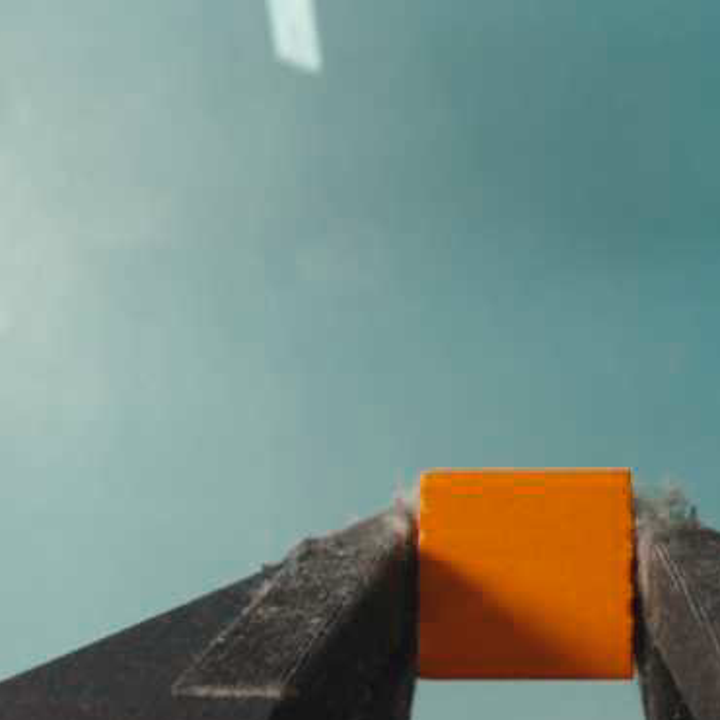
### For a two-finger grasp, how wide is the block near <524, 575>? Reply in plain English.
The estimated width of the block near <524, 575> is 0.023 metres.

